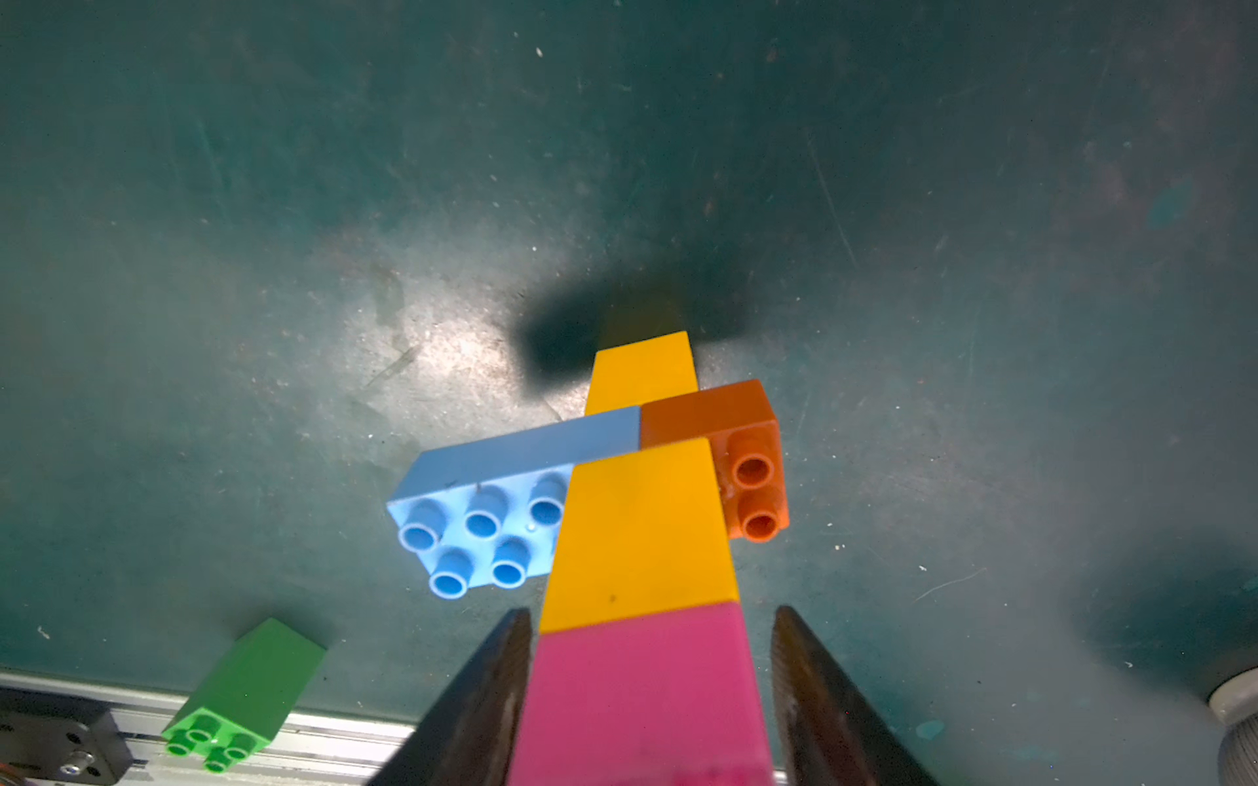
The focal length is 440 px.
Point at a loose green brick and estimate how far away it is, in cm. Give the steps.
Pixel: (244, 687)
Endpoints: (209, 672), (282, 727)
Size in pixels = sqrt((282 - 209)**2 + (727 - 672)**2) = 91 px
Real size ~ 4.0 cm
Depth = focal length * real size / size in pixels = 440 * 4.0 / 91 = 19.3 cm
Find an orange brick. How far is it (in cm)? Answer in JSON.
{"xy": [735, 442], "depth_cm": 9.9}
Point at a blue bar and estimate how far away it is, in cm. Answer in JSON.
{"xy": [489, 517], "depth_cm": 10.9}
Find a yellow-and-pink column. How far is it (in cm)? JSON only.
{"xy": [639, 524], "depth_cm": 8.3}
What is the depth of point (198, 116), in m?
0.12
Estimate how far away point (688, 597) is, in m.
0.07
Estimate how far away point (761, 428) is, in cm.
9.7
